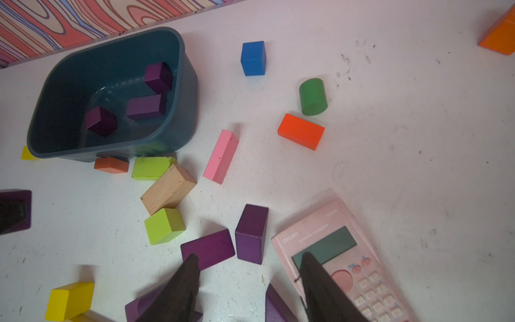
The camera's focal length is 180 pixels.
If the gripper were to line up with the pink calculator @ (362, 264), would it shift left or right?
Right, I think.

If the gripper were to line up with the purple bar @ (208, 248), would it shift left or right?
Left, I think.

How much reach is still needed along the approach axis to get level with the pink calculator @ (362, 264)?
I'd say 5.0 cm.

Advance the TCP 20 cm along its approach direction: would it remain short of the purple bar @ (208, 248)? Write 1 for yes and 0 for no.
0

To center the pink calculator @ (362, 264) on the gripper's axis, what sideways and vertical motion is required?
Go 10.6 cm to the right and 7.0 cm down.

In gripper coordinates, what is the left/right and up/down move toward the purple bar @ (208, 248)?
The in-plane displacement from the gripper axis to the purple bar @ (208, 248) amounts to 4.6 cm to the left and 8.1 cm down.

